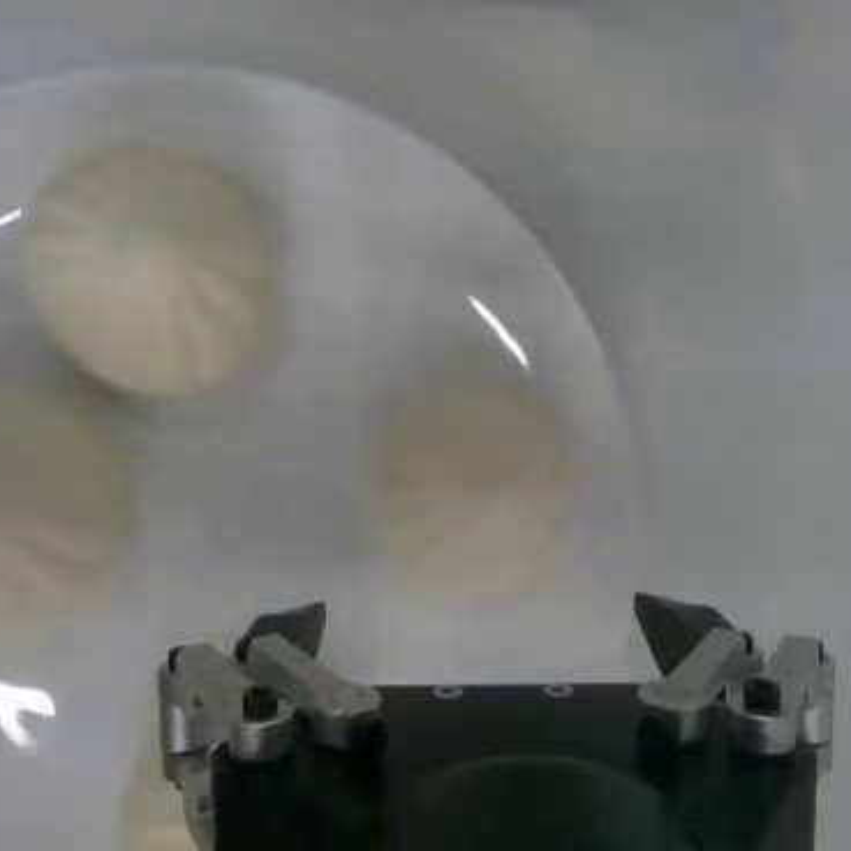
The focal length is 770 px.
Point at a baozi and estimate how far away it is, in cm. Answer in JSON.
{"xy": [468, 486], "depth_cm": 30.6}
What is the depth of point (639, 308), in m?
0.343
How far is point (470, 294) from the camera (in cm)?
30.1
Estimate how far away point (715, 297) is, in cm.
35.7
